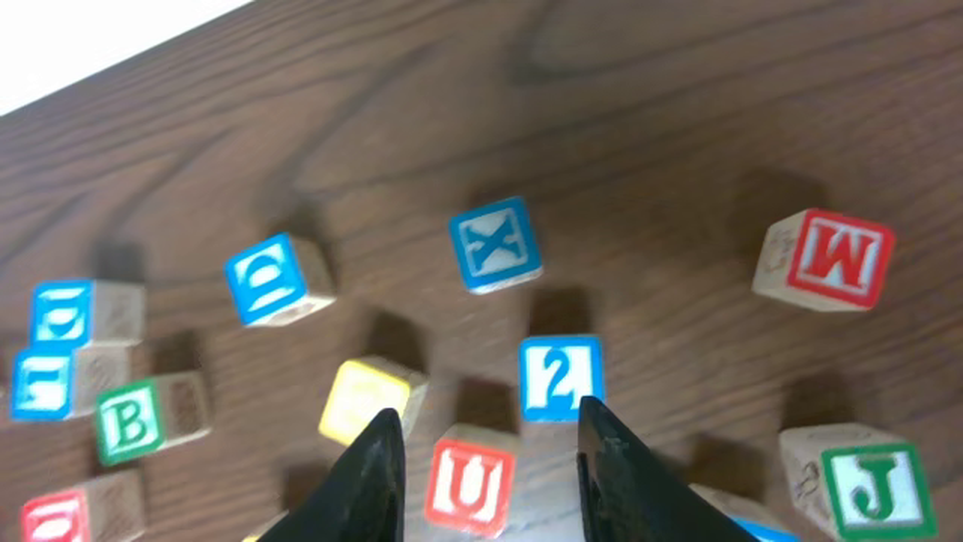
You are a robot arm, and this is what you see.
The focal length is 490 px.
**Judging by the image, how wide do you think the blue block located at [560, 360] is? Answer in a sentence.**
I'd put it at 0.030 metres.

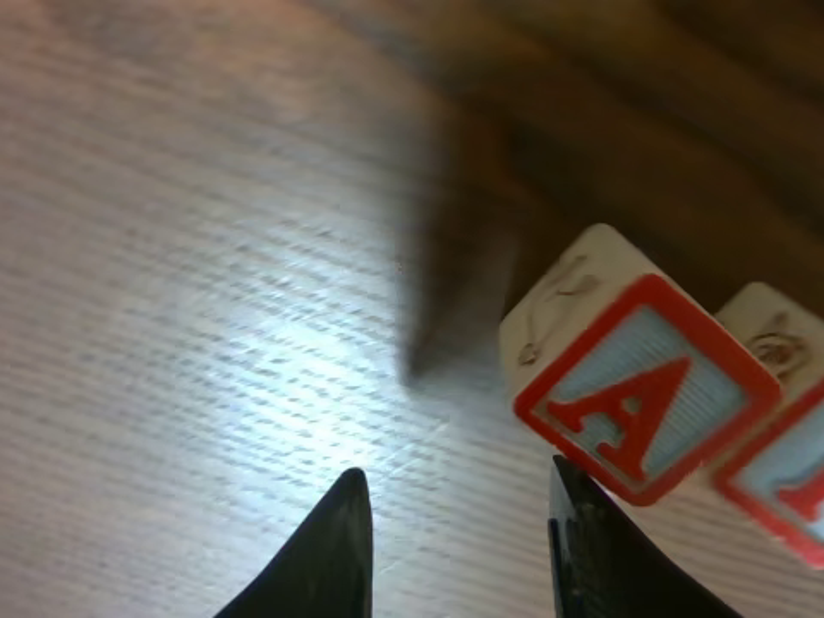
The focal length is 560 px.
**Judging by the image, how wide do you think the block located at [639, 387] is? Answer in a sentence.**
I'd put it at 0.029 metres.

